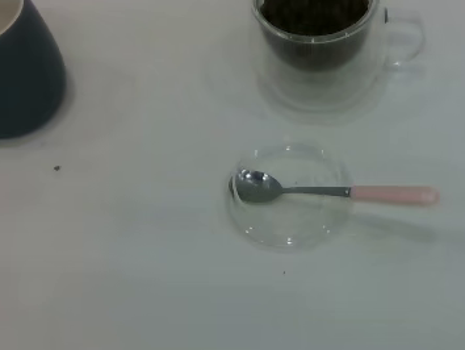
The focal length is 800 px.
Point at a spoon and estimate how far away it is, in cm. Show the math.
Location: (258, 187)
Endpoints: (230, 184), (431, 204)
Apparent size = √((431 − 230)² + (204 − 184)²) = 202 px
Physical size ≈ 14.0 cm
Depth = focal length × physical size ÷ apparent size = 800 × 14.0 ÷ 202 = 55.4 cm
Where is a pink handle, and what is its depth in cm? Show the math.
Location: (418, 196)
Endpoints: (351, 194), (437, 196)
Apparent size = √((437 − 351)² + (196 − 194)²) = 86 px
Physical size ≈ 6.0 cm
Depth = focal length × physical size ÷ apparent size = 800 × 6.0 ÷ 86 = 55.8 cm
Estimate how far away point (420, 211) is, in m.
0.549
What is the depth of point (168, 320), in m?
0.513
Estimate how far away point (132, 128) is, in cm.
58.5
